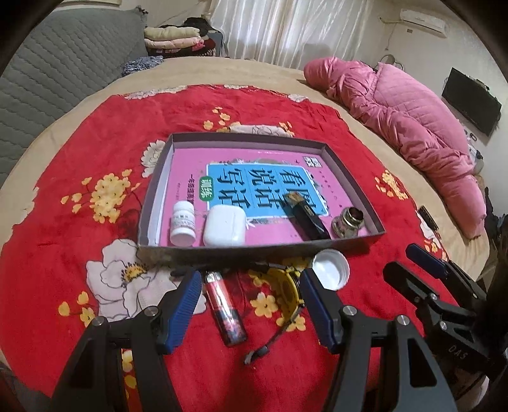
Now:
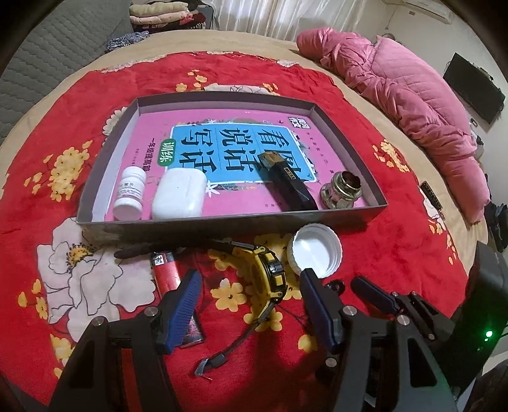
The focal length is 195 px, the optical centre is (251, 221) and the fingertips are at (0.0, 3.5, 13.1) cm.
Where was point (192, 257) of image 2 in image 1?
[235, 276]
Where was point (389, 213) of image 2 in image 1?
[388, 238]
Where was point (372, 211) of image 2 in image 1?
[373, 238]
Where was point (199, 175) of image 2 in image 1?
[240, 212]
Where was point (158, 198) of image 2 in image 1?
[210, 229]
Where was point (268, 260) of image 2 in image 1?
[296, 276]
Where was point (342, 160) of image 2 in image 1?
[348, 195]
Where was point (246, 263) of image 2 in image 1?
[277, 280]
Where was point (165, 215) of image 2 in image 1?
[217, 243]
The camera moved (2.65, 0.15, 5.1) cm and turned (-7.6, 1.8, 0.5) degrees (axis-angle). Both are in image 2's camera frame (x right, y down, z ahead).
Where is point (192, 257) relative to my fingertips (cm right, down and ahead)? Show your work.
In image 1: (235, 276)
Lens distortion: small
With the camera's turn undone = (235, 276) rotated by (7.6, -1.8, -0.5) degrees = (230, 249)
Shift in x = 230 − 192 = 38 px
Pixels from centre = 230 − 251 = -21 px
Depth = (focal length × move right − pixels from centre × move ahead) / shift = (195 × 2.65 − (-21) × 5.1) / 38 = (516.75 − (-107.1)) / 38 = 623.85 / 38 = 16.4 cm
Right of the camera ≈ -5.2 cm
Down from the camera ≈ 3.2 cm
Offset = (right, down, depth) − fingertips = (-5.2, 3.2, 16.4) − (0.0, 3.5, 13.1) = (-5.2, -0.3, 3.3) cm
Between the fingers? no
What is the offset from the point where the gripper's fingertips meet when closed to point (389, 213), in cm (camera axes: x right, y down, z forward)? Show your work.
In image 1: (388, 238)
Lens distortion: too large to triangulate
Depth by eye ≈ 22.3 cm
Right of the camera ≈ 19.3 cm
Down from the camera ≈ -1.2 cm
Offset = (right, down, depth) − fingertips = (19.3, -1.2, 22.3) − (0.0, 3.5, 13.1) = (19.3, -4.7, 9.2) cm
Between the fingers? no
